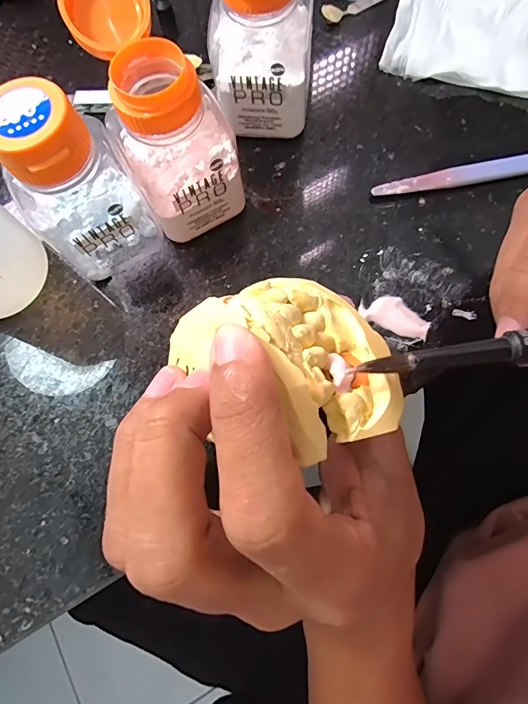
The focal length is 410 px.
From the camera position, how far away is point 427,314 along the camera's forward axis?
174mm

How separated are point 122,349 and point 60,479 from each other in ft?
0.19

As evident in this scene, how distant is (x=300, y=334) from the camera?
0.356 ft

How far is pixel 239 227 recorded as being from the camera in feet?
0.62

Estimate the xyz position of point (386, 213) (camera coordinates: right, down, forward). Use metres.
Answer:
(0.057, -0.065, 0.186)

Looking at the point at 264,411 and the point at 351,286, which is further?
the point at 351,286

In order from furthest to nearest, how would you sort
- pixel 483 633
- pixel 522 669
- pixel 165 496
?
pixel 483 633 → pixel 522 669 → pixel 165 496

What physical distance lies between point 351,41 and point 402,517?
0.23m

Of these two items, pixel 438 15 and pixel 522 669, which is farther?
pixel 522 669

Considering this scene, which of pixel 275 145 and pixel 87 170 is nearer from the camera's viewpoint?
pixel 87 170

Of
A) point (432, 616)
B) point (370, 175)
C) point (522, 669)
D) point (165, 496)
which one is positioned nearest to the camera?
point (165, 496)

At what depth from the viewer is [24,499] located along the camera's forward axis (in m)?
0.16

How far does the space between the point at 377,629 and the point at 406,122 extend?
0.24 meters

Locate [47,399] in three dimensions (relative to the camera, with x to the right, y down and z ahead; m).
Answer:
(-0.092, 0.020, 0.173)

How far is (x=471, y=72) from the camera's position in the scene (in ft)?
0.65

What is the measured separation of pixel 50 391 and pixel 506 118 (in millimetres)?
250

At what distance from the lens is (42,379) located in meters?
0.17

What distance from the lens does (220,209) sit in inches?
6.97

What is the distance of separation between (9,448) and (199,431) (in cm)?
11.9

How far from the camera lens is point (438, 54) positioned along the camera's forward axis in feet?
0.66

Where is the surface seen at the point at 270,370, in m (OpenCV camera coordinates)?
(0.002, 0.004, 0.092)

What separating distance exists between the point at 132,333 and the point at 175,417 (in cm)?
9.8

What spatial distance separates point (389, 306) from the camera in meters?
0.17
